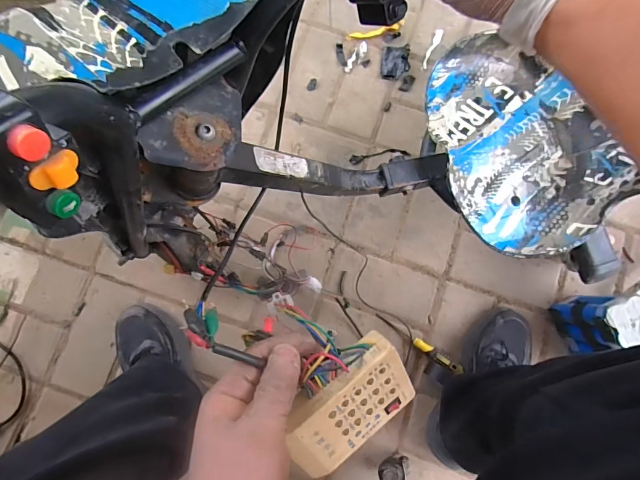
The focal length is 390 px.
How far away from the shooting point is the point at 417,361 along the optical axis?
2.198 ft

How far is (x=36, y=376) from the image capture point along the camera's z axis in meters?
0.66

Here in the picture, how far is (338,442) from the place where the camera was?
29.7 centimetres

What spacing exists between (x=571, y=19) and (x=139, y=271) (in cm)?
68.6

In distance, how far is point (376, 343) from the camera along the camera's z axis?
0.959ft

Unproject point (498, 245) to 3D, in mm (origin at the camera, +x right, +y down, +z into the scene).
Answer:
(244, 8, 532)

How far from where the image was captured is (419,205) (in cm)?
71.2

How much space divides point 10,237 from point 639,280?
110.5 centimetres

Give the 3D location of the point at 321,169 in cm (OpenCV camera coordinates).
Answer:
(0.2, -8.1, 45.2)

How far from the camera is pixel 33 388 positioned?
26.05 inches

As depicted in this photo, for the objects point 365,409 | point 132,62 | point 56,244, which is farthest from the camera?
point 56,244

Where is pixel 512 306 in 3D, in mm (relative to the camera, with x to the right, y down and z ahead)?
(338, 118, 683)

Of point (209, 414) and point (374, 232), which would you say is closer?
point (209, 414)

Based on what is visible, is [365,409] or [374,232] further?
[374,232]

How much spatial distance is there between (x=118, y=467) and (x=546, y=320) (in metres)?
0.67

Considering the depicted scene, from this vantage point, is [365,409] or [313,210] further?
[313,210]

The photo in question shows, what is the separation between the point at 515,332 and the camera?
633 millimetres

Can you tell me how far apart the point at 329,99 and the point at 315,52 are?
3.92 inches

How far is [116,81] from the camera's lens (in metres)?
0.20

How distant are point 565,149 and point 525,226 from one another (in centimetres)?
14.4

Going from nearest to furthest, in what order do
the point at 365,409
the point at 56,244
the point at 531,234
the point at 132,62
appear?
the point at 132,62
the point at 365,409
the point at 531,234
the point at 56,244

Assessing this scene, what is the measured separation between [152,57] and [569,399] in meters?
0.41

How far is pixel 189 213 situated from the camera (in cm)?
54.4
